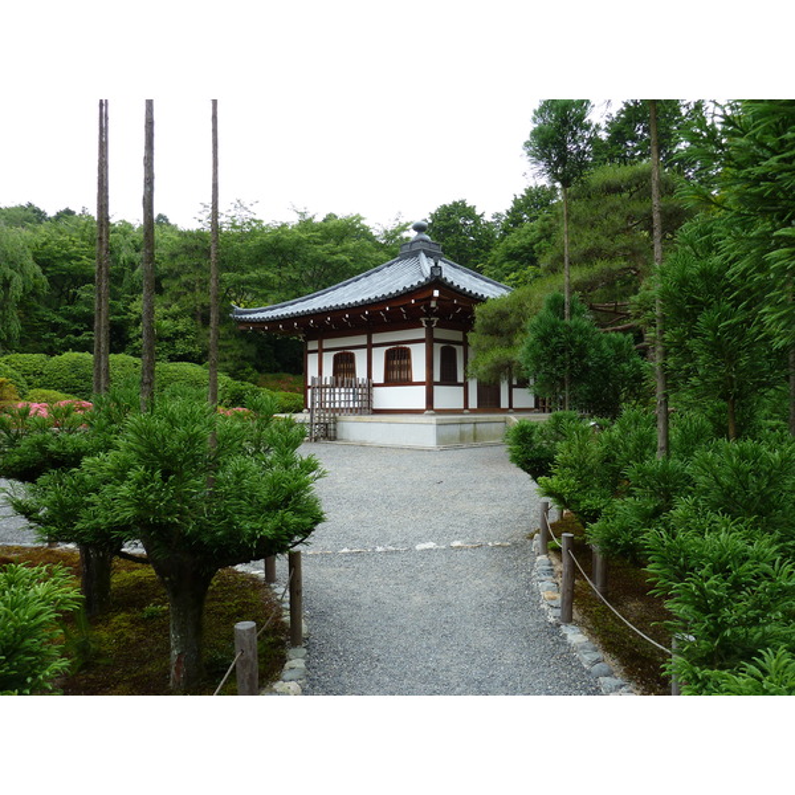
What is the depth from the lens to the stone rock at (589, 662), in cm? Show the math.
Edge pixels: (577, 657), (603, 657)
Real span across the line of sight ≈ 11.1 cm
Span in the image = 603 - 577 = 26 px
Focal length ≈ 500 px
Distance from the camera = focal length · real span / span in the image = 500 · 11.1 / 26 = 213.5 cm
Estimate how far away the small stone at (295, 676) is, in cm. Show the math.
Edge pixels: (280, 675), (306, 675)
Real span across the line of sight ≈ 10.8 cm
Span in the image = 306 - 280 = 26 px
Distance from the camera = focal length · real span / span in the image = 500 · 10.8 / 26 = 207.7 cm
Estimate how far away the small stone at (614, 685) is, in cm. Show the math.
Edge pixels: (597, 684), (628, 684)
Real span across the line of sight ≈ 12.6 cm
Span in the image = 628 - 597 = 31 px
Distance from the camera = focal length · real span / span in the image = 500 · 12.6 / 31 = 203.2 cm
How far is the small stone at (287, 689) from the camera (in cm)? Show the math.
Edge pixels: (272, 688), (301, 688)
Real span across the line of sight ≈ 11.7 cm
Span in the image = 301 - 272 = 29 px
Distance from the camera = focal length · real span / span in the image = 500 · 11.7 / 29 = 201.7 cm
